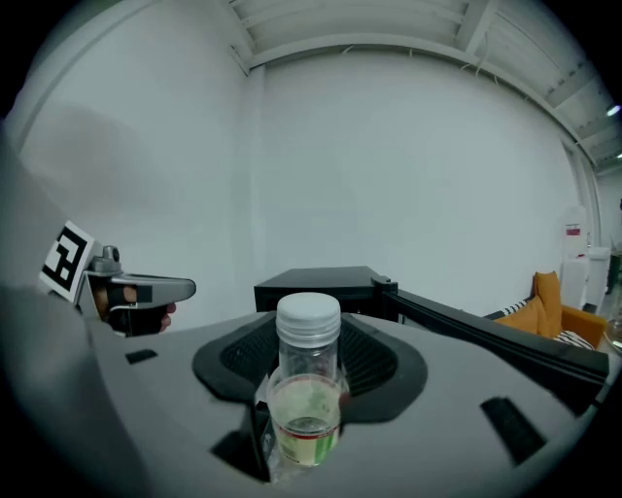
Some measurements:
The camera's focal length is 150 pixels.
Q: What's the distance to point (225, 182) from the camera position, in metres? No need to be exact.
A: ~0.72 m
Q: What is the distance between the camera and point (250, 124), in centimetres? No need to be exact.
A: ~75 cm
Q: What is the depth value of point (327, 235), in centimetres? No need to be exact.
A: ~70 cm
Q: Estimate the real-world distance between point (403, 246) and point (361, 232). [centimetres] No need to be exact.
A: ~22 cm
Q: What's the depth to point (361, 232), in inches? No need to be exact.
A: ~26 in
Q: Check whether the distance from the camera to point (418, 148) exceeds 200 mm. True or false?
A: True
